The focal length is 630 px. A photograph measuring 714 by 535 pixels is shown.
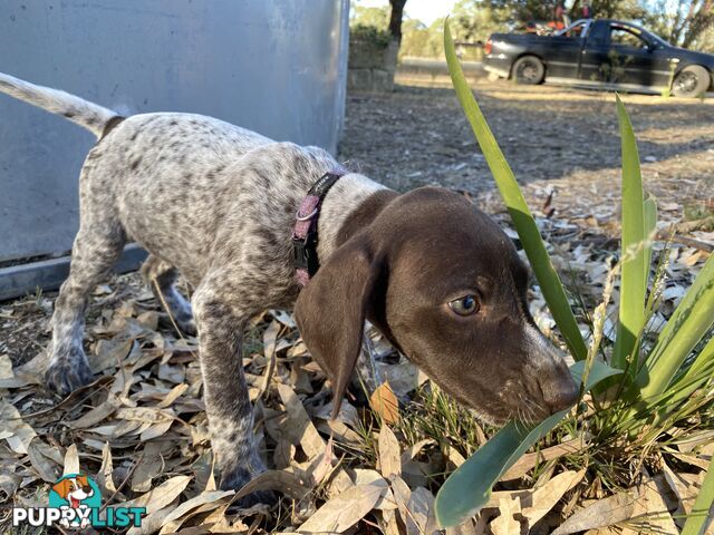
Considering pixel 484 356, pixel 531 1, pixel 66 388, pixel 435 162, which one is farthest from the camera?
pixel 531 1

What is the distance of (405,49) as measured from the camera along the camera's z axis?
2783cm

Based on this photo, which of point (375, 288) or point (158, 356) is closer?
point (375, 288)

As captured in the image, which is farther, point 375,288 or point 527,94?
point 527,94

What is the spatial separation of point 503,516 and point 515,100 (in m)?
12.9

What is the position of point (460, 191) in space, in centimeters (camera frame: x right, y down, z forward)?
(99, -73, 599)

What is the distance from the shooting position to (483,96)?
47.3 ft

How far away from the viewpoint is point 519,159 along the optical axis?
788cm

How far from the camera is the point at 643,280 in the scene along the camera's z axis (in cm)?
204

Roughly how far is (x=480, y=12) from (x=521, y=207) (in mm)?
28384

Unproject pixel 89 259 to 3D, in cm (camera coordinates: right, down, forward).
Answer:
(-147, -5, 346)

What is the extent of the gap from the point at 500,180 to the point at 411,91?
13940 millimetres

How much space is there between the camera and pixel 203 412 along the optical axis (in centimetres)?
300

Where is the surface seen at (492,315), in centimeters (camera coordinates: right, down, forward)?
(44, 16, 202)

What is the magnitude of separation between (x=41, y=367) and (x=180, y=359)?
717 millimetres

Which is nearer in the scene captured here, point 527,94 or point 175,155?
point 175,155

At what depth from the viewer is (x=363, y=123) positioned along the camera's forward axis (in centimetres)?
1060

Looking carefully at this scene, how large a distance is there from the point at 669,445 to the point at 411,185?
4.29 meters

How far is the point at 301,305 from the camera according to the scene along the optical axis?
208cm

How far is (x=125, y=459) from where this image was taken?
273 cm

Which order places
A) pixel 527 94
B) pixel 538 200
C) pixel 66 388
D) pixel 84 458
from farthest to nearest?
pixel 527 94
pixel 538 200
pixel 66 388
pixel 84 458

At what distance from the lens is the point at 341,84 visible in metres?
8.59

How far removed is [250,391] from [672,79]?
16275 mm
